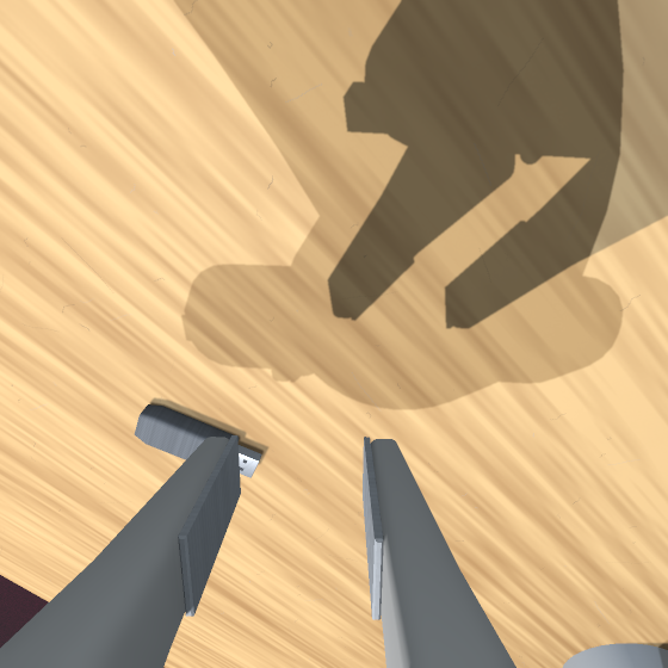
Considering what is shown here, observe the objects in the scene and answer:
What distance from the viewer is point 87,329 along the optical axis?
0.557ft

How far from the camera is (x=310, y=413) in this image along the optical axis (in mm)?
177

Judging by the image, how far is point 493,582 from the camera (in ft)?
0.71

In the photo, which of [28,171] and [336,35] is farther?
[28,171]

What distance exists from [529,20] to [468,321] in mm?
85

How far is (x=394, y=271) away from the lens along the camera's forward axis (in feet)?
0.47

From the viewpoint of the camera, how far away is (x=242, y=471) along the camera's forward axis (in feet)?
0.62

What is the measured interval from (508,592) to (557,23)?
24.1 centimetres

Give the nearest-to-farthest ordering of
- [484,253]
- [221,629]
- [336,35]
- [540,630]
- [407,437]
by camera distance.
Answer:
[336,35] → [484,253] → [407,437] → [540,630] → [221,629]

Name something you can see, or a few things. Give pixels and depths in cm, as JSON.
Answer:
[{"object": "plug", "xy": [185, 435], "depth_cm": 17.8}]

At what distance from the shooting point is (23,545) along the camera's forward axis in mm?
253

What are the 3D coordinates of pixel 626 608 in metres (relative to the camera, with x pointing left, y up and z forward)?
(-0.147, -0.138, 0.213)

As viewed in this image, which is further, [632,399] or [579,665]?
[579,665]

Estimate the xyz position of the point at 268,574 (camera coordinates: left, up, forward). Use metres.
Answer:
(0.036, -0.134, 0.236)

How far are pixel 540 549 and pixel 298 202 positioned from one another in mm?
191

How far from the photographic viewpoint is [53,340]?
0.573ft

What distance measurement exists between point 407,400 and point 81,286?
0.13 metres

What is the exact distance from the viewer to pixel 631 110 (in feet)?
0.37
